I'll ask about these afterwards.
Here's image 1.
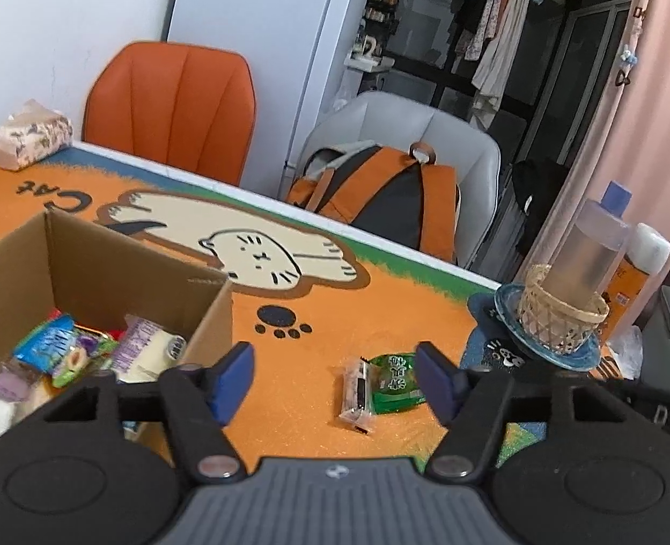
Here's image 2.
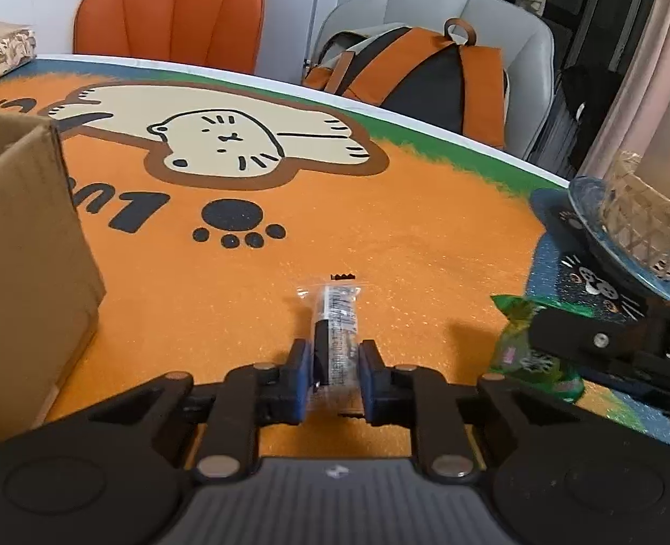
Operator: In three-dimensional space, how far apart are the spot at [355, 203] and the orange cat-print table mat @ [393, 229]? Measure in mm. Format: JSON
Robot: {"value_mm": 32}
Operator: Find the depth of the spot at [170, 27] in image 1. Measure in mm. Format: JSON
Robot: {"value_mm": 971}
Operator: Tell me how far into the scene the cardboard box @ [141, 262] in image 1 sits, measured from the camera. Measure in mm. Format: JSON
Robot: {"value_mm": 236}
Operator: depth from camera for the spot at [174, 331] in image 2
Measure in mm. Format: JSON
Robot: {"value_mm": 171}
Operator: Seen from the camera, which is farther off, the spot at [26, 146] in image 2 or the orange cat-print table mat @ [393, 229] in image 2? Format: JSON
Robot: {"value": "orange cat-print table mat @ [393, 229] in image 2"}
